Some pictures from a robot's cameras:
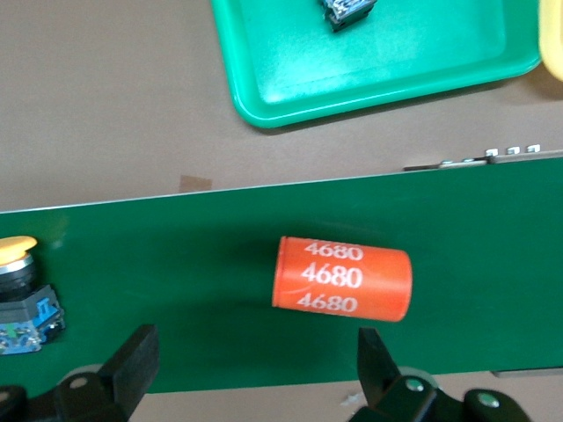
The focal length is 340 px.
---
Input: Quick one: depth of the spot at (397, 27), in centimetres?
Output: 28.3
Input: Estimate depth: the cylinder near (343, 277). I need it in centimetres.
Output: 17.0
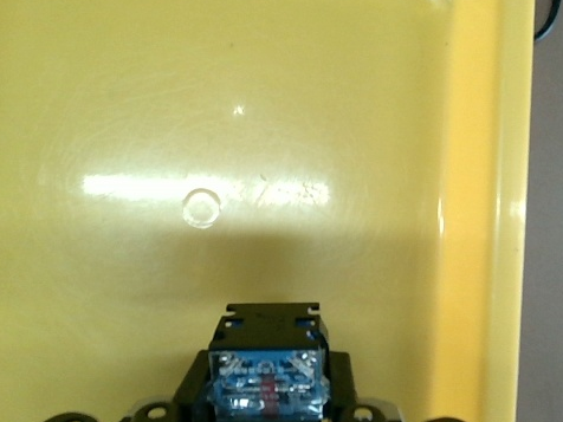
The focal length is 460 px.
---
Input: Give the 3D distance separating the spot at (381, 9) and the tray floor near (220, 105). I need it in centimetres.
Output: 8.7
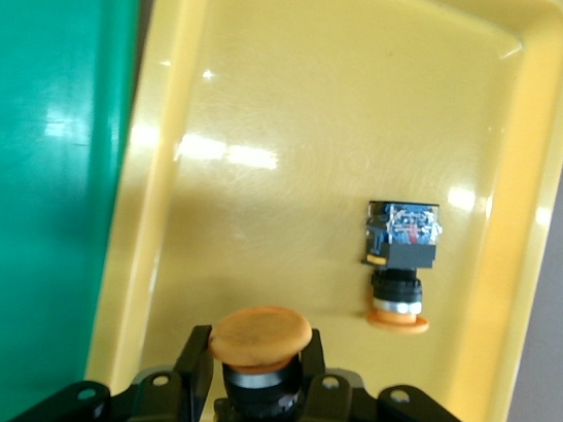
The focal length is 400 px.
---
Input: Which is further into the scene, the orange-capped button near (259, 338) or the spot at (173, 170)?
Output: spot at (173, 170)
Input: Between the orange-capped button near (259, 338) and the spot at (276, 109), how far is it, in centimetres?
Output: 14.4
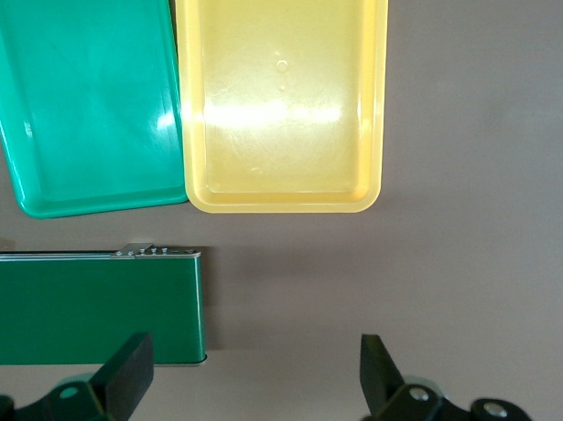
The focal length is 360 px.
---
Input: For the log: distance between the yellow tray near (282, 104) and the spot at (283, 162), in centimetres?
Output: 7.8
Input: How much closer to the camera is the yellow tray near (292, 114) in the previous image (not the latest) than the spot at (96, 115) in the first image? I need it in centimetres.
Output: 6.6
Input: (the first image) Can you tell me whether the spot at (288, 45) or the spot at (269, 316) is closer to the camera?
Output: spot at (269, 316)
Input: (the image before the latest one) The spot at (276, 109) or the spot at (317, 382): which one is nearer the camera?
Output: spot at (317, 382)
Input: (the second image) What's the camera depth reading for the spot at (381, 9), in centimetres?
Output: 20.8
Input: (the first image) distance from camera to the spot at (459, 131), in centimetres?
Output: 29.2
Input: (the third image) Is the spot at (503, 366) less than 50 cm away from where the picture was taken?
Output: Yes.
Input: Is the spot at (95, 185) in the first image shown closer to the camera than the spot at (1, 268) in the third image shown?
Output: No.
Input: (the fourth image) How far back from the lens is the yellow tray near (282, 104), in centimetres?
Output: 48.6
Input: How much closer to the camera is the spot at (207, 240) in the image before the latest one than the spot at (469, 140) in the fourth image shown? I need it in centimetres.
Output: 26.1
